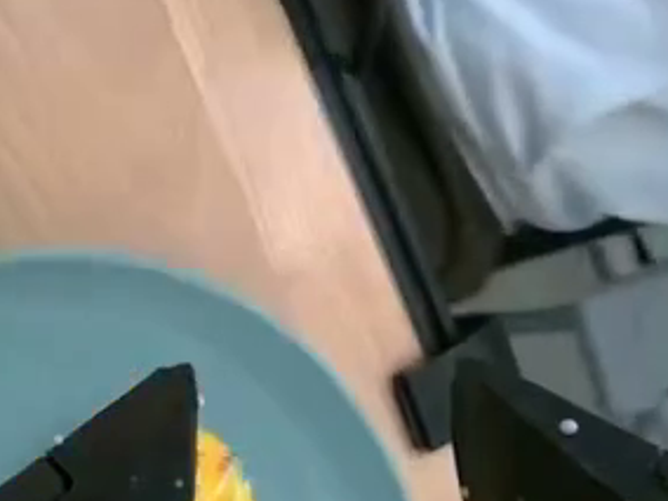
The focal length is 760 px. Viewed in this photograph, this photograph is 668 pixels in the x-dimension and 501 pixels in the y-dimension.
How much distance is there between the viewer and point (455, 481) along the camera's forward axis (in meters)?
0.24

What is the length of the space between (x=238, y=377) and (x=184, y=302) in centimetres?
2.4

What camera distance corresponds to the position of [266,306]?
207 mm

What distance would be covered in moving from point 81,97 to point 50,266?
47 millimetres

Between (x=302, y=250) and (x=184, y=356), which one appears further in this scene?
(x=302, y=250)

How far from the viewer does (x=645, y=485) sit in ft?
0.23

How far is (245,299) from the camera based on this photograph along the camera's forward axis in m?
0.20

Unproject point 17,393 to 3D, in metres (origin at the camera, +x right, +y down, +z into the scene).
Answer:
(-0.066, 0.030, 0.153)

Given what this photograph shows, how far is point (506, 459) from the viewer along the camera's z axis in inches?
3.54

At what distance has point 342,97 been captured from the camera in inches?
9.73

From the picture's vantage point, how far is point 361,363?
227 millimetres

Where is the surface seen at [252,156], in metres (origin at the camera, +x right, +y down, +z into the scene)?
(-0.024, -0.027, 0.215)

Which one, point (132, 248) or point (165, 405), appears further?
point (132, 248)

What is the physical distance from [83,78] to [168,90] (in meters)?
0.03

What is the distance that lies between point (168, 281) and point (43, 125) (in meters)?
0.05

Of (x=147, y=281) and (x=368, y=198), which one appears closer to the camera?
(x=147, y=281)

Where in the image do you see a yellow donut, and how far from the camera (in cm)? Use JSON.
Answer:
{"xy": [224, 488], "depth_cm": 16.9}

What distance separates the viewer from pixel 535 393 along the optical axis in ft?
0.31
